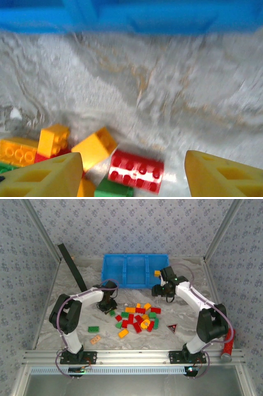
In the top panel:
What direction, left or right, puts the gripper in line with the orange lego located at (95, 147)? I'm going with left.
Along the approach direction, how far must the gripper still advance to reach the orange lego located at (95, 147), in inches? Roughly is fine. 3 inches more.
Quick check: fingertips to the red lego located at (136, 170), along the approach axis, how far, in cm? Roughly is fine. 6 centimeters ahead.
